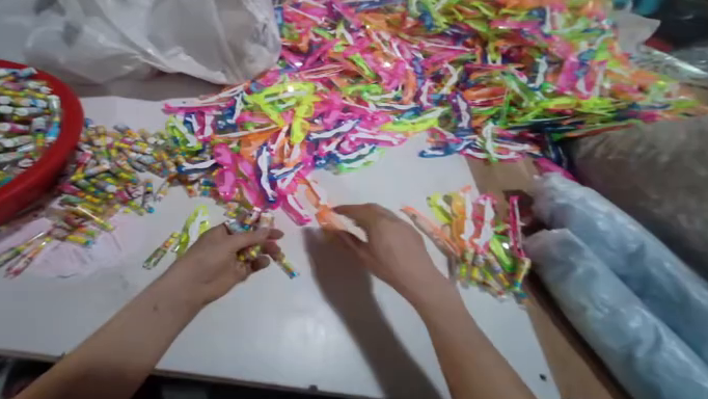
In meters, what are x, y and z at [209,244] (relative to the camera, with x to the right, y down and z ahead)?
(-0.147, 0.059, 0.326)

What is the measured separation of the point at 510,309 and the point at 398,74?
0.604 meters

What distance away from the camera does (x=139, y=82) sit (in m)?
0.509

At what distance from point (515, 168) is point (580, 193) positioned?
164 mm

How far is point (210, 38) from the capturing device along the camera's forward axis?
1.522 feet

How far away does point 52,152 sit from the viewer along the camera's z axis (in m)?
0.305

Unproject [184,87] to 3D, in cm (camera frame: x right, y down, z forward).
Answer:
(-33.4, -29.1, 55.1)

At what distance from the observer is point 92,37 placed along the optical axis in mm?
358

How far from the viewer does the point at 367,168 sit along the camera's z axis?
1.927 feet

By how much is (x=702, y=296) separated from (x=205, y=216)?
0.611 metres

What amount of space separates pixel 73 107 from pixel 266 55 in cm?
39.9

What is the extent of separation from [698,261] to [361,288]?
47.1 centimetres

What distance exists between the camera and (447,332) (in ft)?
1.091

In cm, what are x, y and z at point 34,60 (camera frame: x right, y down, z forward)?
(-58.8, -33.0, 44.0)

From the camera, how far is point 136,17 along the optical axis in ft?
1.401

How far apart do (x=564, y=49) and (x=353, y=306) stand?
0.813 m

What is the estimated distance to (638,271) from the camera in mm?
536

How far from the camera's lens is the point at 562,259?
0.514 metres
